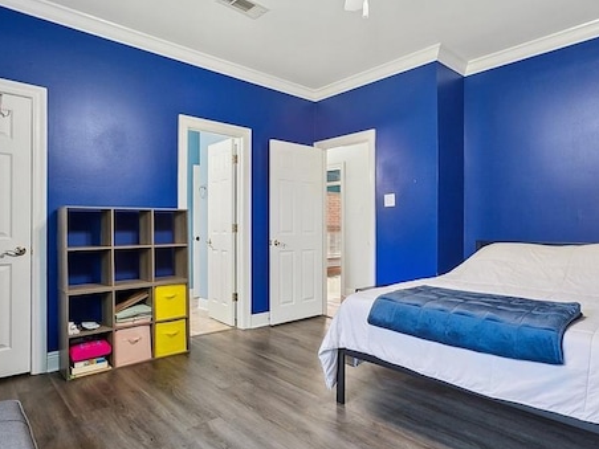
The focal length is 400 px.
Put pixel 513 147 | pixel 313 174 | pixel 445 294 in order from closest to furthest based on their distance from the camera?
pixel 445 294
pixel 513 147
pixel 313 174

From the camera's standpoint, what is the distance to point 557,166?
3486 millimetres

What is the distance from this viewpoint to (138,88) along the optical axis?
11.8 ft

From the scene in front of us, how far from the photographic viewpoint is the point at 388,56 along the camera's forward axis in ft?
13.1

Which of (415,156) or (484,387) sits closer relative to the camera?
(484,387)

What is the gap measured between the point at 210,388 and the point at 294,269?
6.65 feet

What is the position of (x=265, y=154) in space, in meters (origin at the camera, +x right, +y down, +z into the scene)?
(-0.37, -0.79, 4.54)

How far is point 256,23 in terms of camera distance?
10.9 ft

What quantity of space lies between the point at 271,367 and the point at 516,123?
3140mm

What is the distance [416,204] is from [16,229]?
3392 millimetres

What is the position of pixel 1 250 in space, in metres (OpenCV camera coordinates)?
(-2.13, 0.19, 2.93)

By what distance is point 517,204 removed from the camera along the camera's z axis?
374 cm

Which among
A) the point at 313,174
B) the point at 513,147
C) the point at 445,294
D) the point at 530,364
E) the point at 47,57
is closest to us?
the point at 530,364

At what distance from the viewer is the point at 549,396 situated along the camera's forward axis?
1.68 m

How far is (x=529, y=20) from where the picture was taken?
322 cm

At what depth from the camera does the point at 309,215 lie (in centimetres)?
480

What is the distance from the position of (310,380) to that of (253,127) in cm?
273

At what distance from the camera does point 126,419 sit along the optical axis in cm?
237

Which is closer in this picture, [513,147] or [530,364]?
[530,364]

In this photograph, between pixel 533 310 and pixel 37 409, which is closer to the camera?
pixel 533 310

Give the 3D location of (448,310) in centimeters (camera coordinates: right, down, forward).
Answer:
(77, 44, 204)

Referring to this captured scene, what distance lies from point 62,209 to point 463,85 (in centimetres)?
388

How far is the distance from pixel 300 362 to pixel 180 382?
95cm
